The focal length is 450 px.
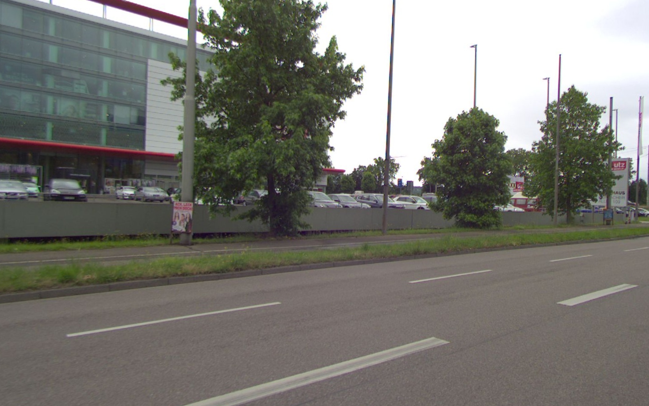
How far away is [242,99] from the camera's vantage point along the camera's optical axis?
1623cm

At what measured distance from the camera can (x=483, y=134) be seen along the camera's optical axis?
23661 millimetres

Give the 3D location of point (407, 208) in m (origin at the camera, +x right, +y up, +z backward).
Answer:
(5.57, -0.34, -29.69)

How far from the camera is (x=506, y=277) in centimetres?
928

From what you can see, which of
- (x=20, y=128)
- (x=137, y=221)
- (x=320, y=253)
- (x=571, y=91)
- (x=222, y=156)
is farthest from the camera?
(x=20, y=128)

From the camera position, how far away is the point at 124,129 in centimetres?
6910

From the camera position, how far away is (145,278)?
8.71m

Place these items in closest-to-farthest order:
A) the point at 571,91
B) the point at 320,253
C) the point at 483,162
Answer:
the point at 320,253 → the point at 483,162 → the point at 571,91

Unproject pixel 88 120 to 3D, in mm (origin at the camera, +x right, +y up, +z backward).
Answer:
(-33121, 11203, -66134)

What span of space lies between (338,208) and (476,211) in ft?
25.5

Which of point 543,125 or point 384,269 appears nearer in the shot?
point 384,269

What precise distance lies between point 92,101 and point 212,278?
66.5 meters

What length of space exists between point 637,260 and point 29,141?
6377cm

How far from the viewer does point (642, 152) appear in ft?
126

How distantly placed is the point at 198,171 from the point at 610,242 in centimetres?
1792

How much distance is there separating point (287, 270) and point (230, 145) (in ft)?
22.9

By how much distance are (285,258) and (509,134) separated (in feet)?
60.8

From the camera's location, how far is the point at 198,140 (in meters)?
15.4

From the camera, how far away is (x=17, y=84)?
61.1 m

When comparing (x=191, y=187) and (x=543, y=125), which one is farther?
(x=543, y=125)

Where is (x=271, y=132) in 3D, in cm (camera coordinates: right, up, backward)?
(-180, 232, -1567)

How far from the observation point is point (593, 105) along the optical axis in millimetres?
31485

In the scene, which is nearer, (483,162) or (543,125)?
(483,162)
